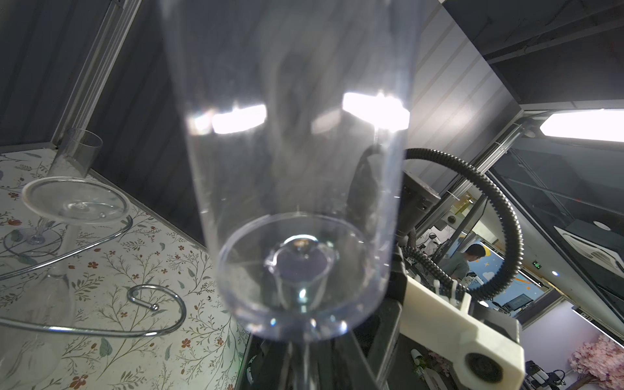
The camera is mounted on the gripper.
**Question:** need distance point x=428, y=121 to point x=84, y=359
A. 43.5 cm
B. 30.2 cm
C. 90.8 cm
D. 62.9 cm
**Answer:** C

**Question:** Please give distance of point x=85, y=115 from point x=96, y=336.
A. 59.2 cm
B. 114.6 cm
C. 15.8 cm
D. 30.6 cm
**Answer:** A

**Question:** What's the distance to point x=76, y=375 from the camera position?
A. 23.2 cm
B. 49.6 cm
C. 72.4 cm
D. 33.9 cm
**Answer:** D

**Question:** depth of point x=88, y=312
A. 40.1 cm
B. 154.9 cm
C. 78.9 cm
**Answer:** A

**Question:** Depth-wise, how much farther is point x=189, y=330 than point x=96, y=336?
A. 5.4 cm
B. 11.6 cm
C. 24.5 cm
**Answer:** B

